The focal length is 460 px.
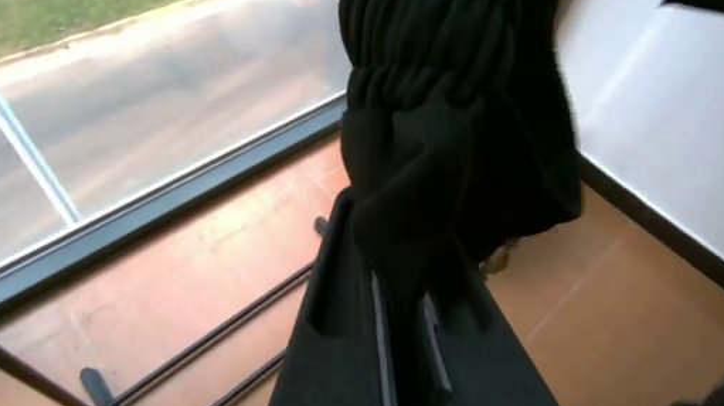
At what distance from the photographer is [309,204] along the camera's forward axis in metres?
1.505

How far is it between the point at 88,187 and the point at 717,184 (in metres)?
1.918

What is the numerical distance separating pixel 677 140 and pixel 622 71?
0.286 m

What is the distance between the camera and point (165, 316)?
1231mm

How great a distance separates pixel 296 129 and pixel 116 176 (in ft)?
1.961

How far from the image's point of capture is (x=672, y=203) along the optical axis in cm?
161.7

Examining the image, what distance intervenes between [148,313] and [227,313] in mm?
213

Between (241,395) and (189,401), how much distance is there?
0.128 metres

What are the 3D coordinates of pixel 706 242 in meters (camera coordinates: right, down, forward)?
(1.173, 0.137, 1.584)

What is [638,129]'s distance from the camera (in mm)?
1599

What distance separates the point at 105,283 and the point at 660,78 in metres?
1.777

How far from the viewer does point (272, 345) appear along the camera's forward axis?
1222 mm

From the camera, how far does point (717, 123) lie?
1.397m

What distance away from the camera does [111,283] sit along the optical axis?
1.261 meters

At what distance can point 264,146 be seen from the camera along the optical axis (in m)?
1.565

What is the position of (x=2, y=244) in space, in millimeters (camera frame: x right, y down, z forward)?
(-986, 113, 1219)

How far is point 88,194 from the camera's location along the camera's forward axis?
1.311m

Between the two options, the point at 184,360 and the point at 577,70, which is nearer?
the point at 184,360

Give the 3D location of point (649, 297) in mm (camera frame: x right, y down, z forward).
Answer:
(924, 307, 1487)
